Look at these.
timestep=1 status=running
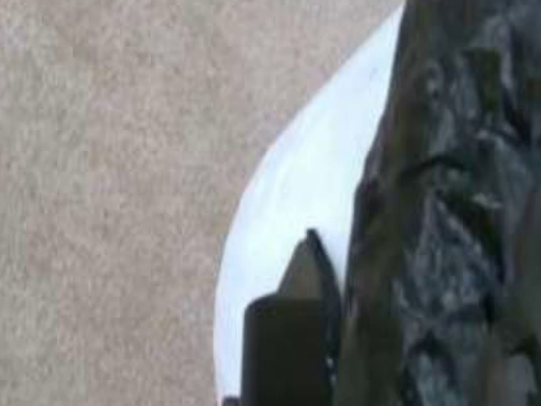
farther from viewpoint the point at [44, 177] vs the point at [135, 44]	the point at [135, 44]
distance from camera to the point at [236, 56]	613 mm
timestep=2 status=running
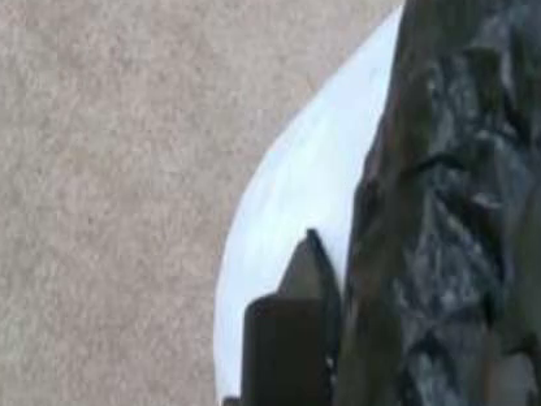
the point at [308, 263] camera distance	129 mm
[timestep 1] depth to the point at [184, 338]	493 mm
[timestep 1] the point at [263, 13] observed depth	646 mm
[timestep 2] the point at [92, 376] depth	459 mm
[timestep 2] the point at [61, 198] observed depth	497 mm
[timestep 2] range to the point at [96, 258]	493 mm
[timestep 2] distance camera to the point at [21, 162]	493 mm
